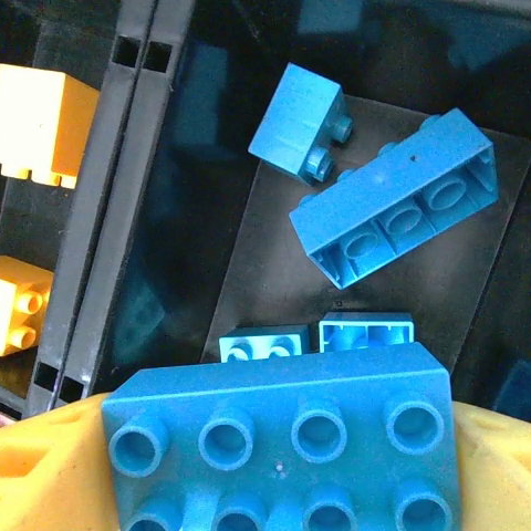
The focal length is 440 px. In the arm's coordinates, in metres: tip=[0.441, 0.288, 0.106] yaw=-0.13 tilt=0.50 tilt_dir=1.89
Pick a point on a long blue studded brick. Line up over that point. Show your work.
Long blue studded brick: pixel (310, 443)
Where the gripper would land: (284, 420)
Gap right in the image ≈ 0.009 m
Gap up in the image ≈ 0.003 m
Image right, in the arm's axes = (cos(yaw), sin(yaw)) = (cos(-0.13), sin(-0.13)) = (0.992, -0.130)
Image up, in the arm's axes = (-sin(yaw), cos(yaw)) = (0.130, 0.992)
Move = gap right × image right + gap up × image up = 0.009 × (0.992, -0.130) + 0.003 × (0.130, 0.992) = (0.009, 0.002) m
Goal = tip + move = (0.441, 0.288) + (0.009, 0.002) = (0.450, 0.290) m
Distance to move = √(0.009² + 0.002²) = 0.009 m
Already lined up (within 0.02 m)? 0.009 < 0.02, so yes
